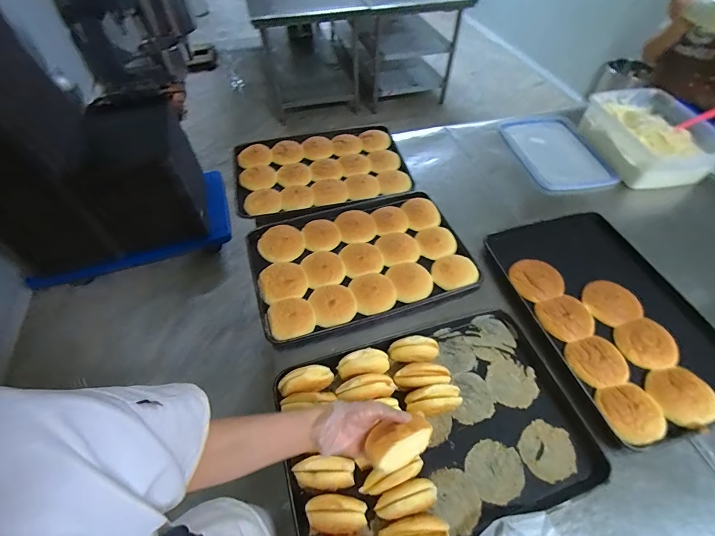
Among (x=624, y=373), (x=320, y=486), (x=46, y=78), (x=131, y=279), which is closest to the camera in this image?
(x=320, y=486)

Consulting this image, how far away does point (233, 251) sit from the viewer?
5.919 feet

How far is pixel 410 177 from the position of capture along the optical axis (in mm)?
1175

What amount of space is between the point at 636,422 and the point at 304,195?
39.27 inches

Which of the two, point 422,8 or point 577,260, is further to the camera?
point 422,8

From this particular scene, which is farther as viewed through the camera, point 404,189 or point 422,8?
point 422,8

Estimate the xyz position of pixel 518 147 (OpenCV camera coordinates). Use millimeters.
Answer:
(589, -440, 1237)

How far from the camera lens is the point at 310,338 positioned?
31.29 inches

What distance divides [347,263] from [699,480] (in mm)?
833

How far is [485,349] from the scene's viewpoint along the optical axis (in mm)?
803

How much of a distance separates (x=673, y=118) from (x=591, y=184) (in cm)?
41.6

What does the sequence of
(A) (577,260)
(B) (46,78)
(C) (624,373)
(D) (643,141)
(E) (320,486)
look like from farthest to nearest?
(B) (46,78)
(D) (643,141)
(A) (577,260)
(C) (624,373)
(E) (320,486)

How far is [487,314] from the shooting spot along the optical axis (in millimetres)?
843

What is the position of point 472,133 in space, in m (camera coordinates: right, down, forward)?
(0.454, -0.535, 1.344)

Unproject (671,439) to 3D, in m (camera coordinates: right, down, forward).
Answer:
(0.615, 0.336, 0.663)

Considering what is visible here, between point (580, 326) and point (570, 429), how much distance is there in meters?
0.236

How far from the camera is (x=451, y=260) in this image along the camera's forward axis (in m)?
0.942

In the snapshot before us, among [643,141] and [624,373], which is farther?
[643,141]

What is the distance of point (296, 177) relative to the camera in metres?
1.130

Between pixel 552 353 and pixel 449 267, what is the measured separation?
31.8 centimetres

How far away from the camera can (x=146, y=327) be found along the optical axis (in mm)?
1690

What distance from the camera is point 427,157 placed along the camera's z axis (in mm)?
1221

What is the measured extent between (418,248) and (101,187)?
4.628 feet
